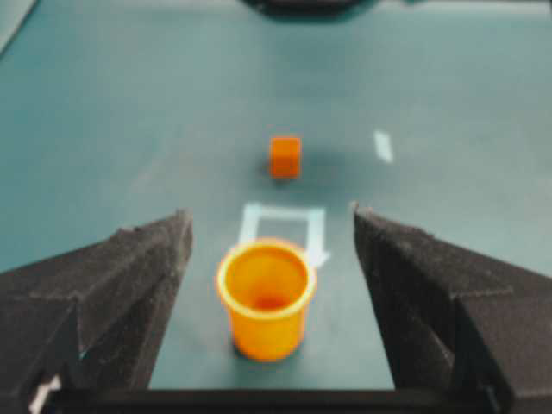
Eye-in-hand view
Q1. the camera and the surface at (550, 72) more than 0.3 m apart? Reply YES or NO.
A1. YES.

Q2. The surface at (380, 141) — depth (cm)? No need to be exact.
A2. ~51 cm.

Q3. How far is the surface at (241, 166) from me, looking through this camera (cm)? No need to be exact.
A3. ~48 cm.

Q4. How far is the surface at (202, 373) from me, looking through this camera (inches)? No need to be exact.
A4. ~13 in.

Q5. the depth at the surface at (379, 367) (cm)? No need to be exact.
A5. ~32 cm.

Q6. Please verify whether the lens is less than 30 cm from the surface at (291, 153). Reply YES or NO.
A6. NO.

